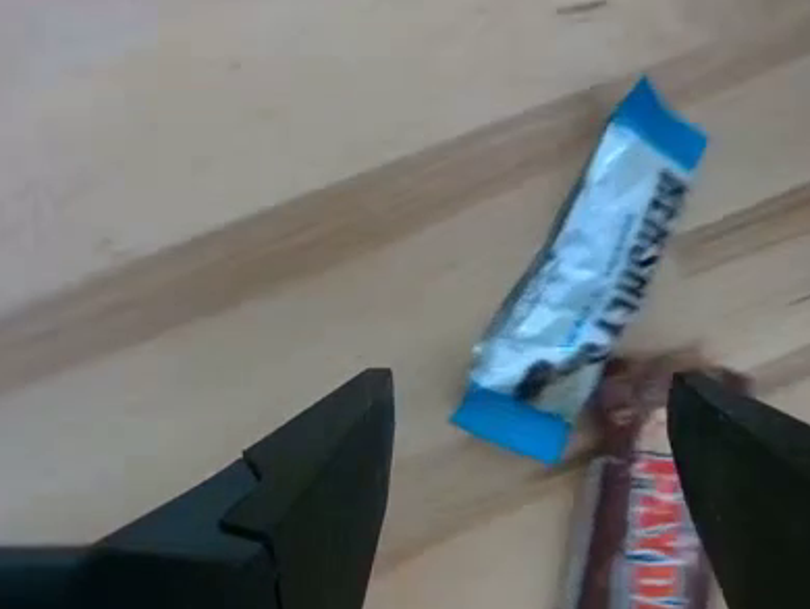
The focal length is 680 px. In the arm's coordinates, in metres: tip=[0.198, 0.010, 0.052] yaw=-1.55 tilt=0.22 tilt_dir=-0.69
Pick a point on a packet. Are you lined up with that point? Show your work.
Packet: at (570, 306)
Going straight down, the gripper lands at: (497, 325)
Offset right in the image ≈ 0.017 m
Offset up in the image ≈ 0.006 m
Image right, in the arm's axes = (cos(yaw), sin(yaw)) = (cos(-1.55), sin(-1.55)) = (0.021, -1.000)
Image up, in the arm's axes = (-sin(yaw), cos(yaw)) = (1.000, 0.021)
Move = offset right × image right + offset up × image up = 0.017 × (0.021, -1.000) + 0.006 × (1.000, 0.021) = (0.006, -0.017) m
Goal = tip + move = (0.198, 0.010) + (0.006, -0.017) = (0.204, -0.007) m
Distance to move = √(0.006² + (-0.017)²) = 0.018 m
Lined up (within 0.02 m)? 0.018 < 0.02, so yes
